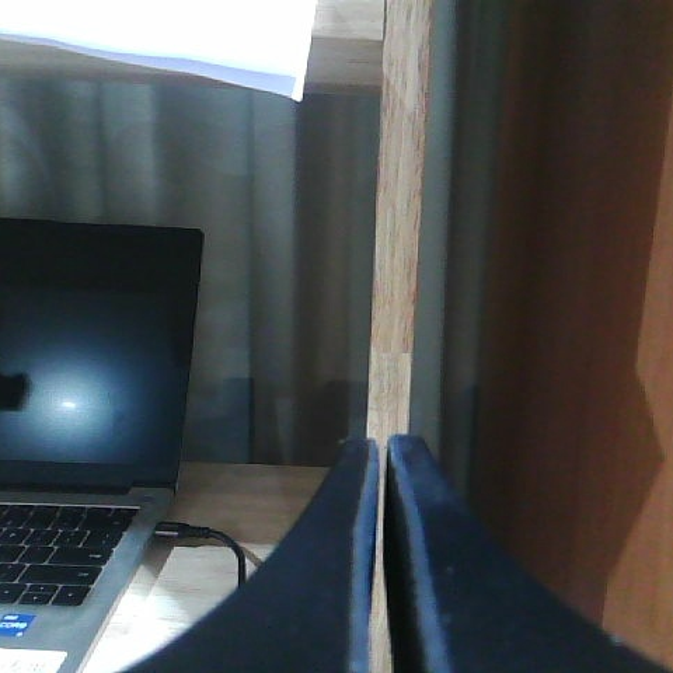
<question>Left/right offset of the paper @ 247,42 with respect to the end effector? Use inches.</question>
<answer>left: 1.6 in</answer>
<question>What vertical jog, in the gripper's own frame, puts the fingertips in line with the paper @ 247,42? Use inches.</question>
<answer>up: 2.8 in</answer>
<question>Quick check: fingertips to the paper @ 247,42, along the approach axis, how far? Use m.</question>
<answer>approximately 0.137 m</answer>
